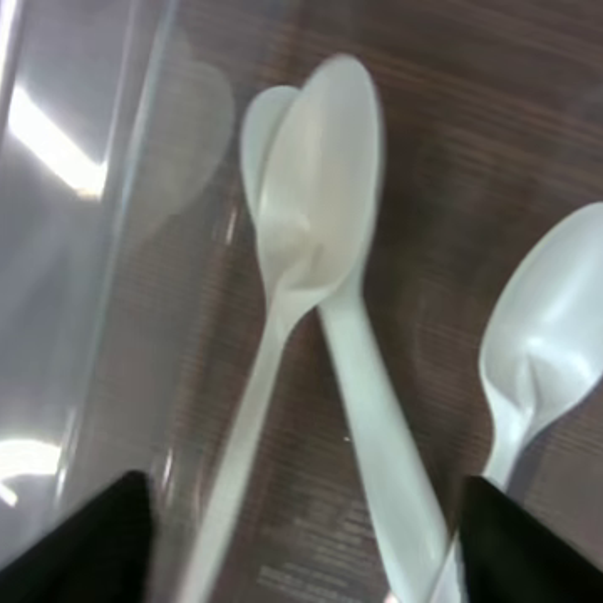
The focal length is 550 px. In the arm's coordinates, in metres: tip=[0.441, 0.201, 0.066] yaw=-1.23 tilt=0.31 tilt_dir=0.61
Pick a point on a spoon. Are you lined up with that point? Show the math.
Spoon: at (401, 499)
Spot straight below the gripper: (326, 381)
Offset right in the picture: about 0.023 m
Offset up in the picture: about -0.033 m
Picture right, in the arm's axes = (cos(yaw), sin(yaw)) = (cos(-1.23), sin(-1.23)) = (0.334, -0.942)
Picture up, in the arm's axes = (-sin(yaw), cos(yaw)) = (0.942, 0.334)
Move = offset right * picture right + offset up * picture up = 0.023 * (0.334, -0.942) + (-0.033) * (0.942, 0.334) = (-0.023, -0.033) m
New position = tip + move = (0.441, 0.201) + (-0.023, -0.033) = (0.418, 0.168) m
Length of the move = sqrt((-0.023)^2 + (-0.033)^2) = 0.040 m
Lined up (within 0.02 m)? 0.040 >= 0.02, so no
